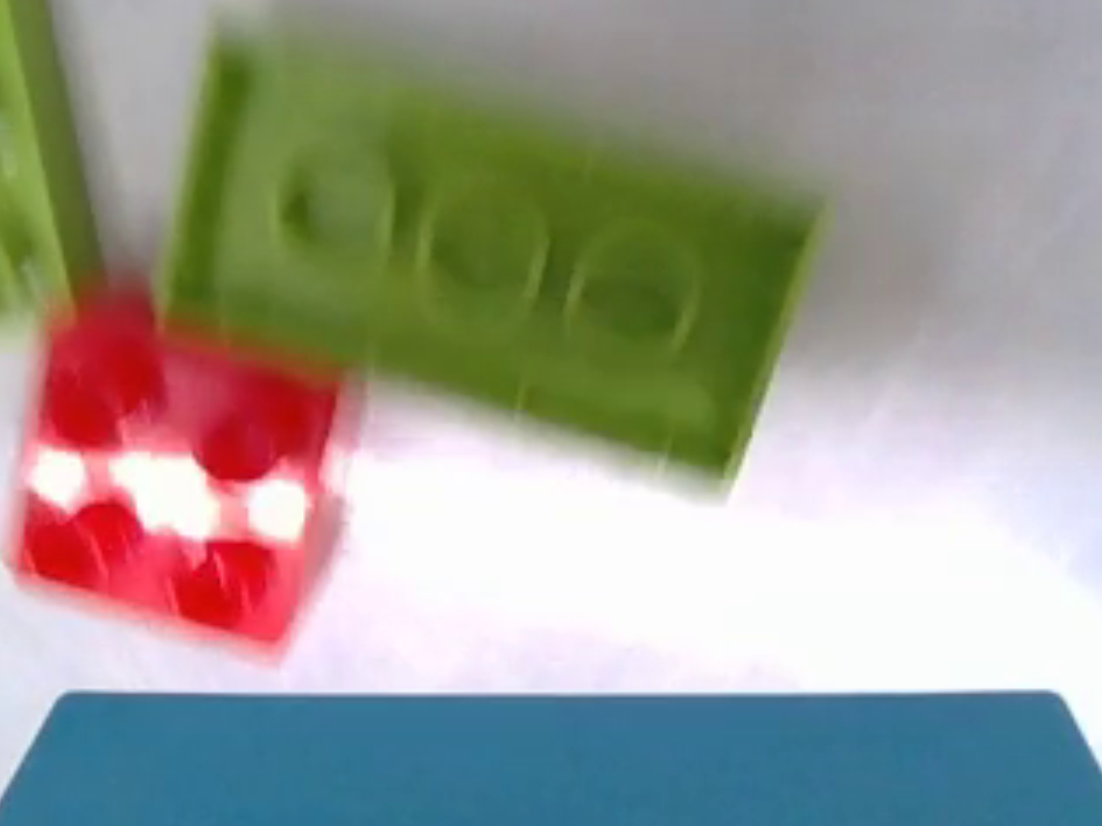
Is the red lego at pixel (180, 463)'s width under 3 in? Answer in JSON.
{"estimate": true}
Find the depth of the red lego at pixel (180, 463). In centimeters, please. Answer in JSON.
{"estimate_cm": 14}
